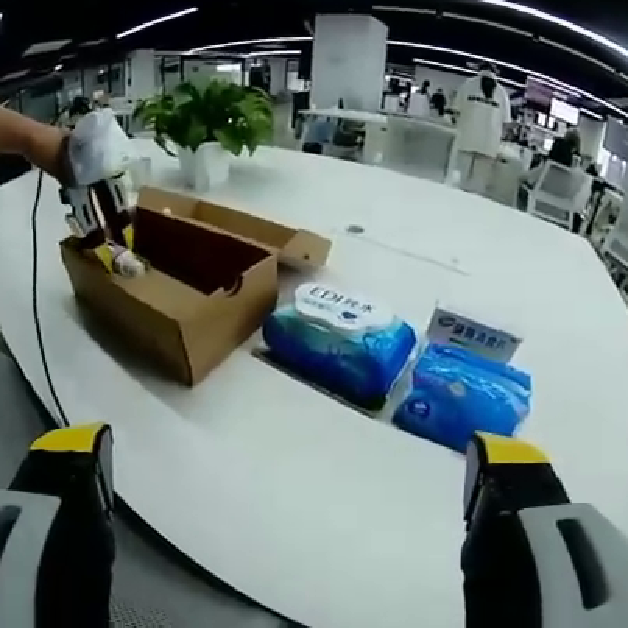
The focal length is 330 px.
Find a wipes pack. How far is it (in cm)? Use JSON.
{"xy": [338, 338], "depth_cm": 30.9}
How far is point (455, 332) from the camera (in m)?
0.347
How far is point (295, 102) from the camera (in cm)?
498.9
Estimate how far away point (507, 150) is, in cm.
246.7
